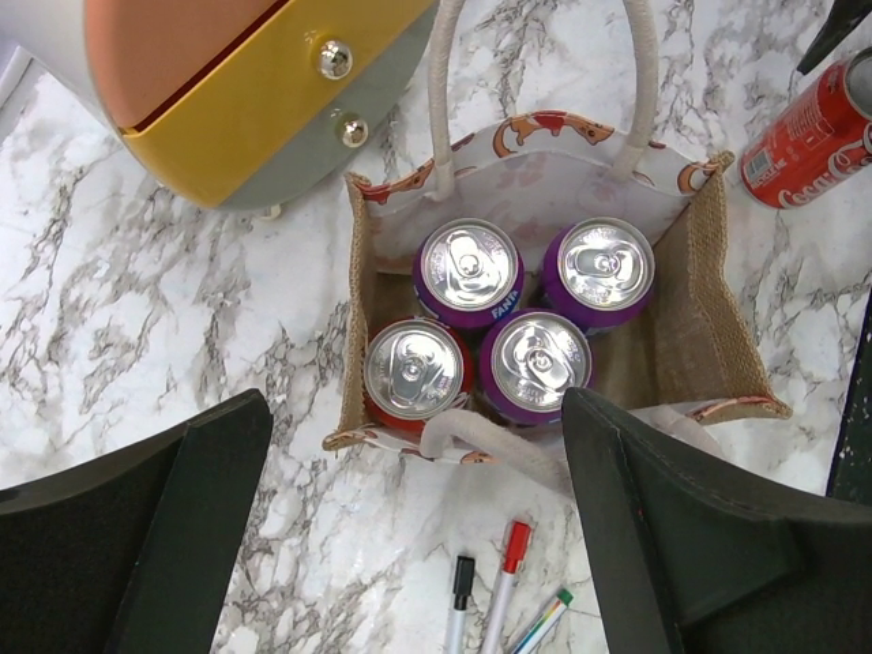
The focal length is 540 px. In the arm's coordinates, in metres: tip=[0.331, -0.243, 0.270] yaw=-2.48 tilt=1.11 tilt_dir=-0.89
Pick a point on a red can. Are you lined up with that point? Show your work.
Red can: pixel (815, 143)
Spot straight below the gripper: (439, 438)
Error right in the image ≈ 0.244 m
Error up in the image ≈ 0.180 m
Image right, in the arm's axes = (cos(yaw), sin(yaw)) = (cos(-2.48), sin(-2.48)) = (-0.789, -0.614)
Image up, in the arm's axes = (-sin(yaw), cos(yaw)) = (0.614, -0.789)
Move = error right · image right + error up · image up = 0.244 · (-0.789, -0.614) + 0.180 · (0.614, -0.789) = (-0.082, -0.292) m
Goal = tip + move = (0.331, -0.243) + (-0.082, -0.292) = (0.249, -0.535) m
Length of the move = √((-0.082)² + (-0.292)²) = 0.303 m
Lined up (within 0.02 m)? 0.303 ≥ 0.02, so no
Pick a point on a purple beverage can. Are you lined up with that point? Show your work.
Purple beverage can: pixel (468, 269)
Spot straight below the gripper: (439, 438)
Error right in the image ≈ 0.019 m
Error up in the image ≈ 0.086 m
Image right, in the arm's axes = (cos(yaw), sin(yaw)) = (cos(-2.48), sin(-2.48)) = (-0.789, -0.614)
Image up, in the arm's axes = (-sin(yaw), cos(yaw)) = (0.614, -0.789)
Move = error right · image right + error up · image up = 0.019 · (-0.789, -0.614) + 0.086 · (0.614, -0.789) = (0.038, -0.080) m
Goal = tip + move = (0.331, -0.243) + (0.038, -0.080) = (0.369, -0.323) m
Length of the move = √(0.038² + (-0.080)²) = 0.089 m
Lined up (within 0.02 m)? 0.089 ≥ 0.02, so no
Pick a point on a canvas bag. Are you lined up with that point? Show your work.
Canvas bag: pixel (540, 170)
Spot straight below the gripper: (439, 438)
Error right in the image ≈ 0.064 m
Error up in the image ≈ 0.154 m
Image right, in the arm's axes = (cos(yaw), sin(yaw)) = (cos(-2.48), sin(-2.48)) = (-0.789, -0.614)
Image up, in the arm's axes = (-sin(yaw), cos(yaw)) = (0.614, -0.789)
Move = error right · image right + error up · image up = 0.064 · (-0.789, -0.614) + 0.154 · (0.614, -0.789) = (0.044, -0.161) m
Goal = tip + move = (0.331, -0.243) + (0.044, -0.161) = (0.375, -0.404) m
Length of the move = √(0.044² + (-0.161)²) = 0.167 m
Lined up (within 0.02 m)? 0.167 ≥ 0.02, so no
